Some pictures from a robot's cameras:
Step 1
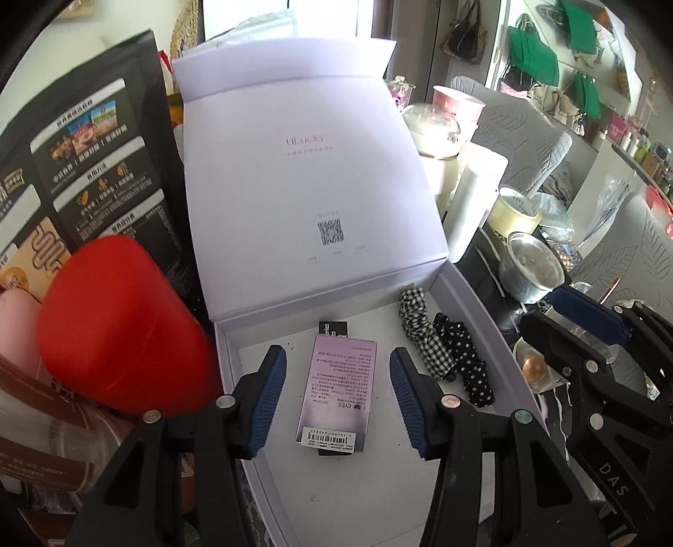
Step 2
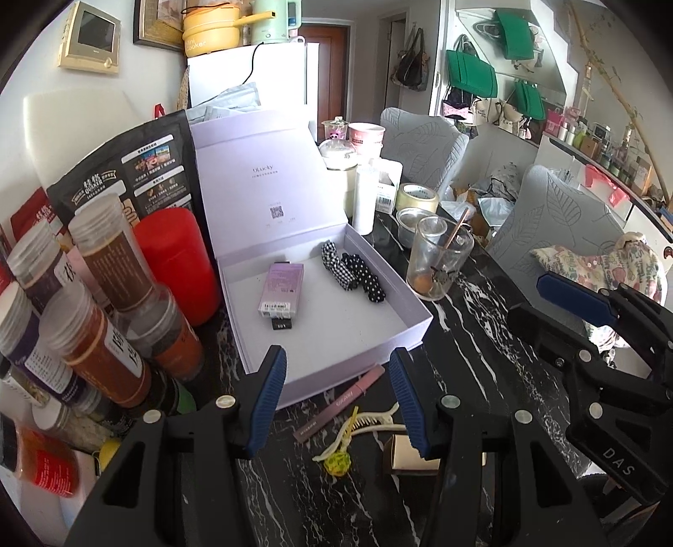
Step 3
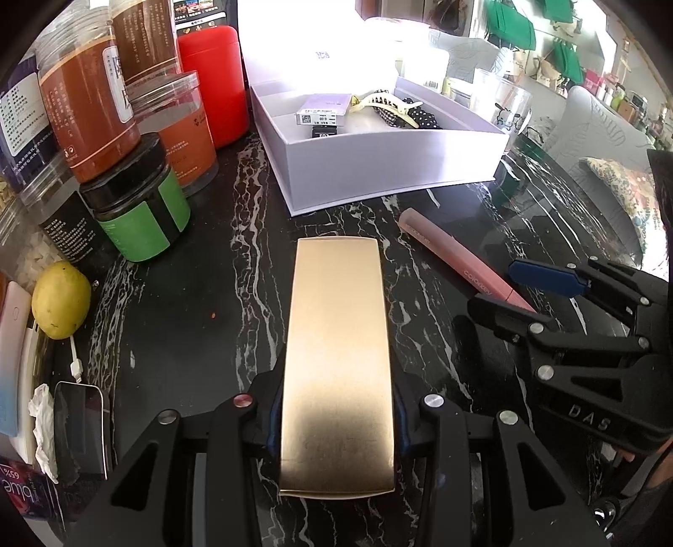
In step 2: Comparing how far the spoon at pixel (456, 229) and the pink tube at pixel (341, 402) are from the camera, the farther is the spoon.
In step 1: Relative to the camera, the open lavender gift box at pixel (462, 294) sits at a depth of 9 inches.
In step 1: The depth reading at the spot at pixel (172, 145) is 6 inches.
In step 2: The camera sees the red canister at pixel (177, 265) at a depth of 10 inches.
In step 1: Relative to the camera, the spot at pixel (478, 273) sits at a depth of 12 inches.
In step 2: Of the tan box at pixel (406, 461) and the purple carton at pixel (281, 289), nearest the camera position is the tan box.
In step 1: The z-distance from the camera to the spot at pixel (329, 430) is 6 inches.
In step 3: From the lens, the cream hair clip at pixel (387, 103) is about 10 inches away.
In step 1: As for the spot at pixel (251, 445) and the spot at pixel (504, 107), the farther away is the spot at pixel (504, 107).
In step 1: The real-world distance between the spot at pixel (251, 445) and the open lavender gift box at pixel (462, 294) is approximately 9 inches.
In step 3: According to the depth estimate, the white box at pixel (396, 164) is 7 inches from the camera.
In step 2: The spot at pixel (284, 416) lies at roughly 10 inches from the camera.
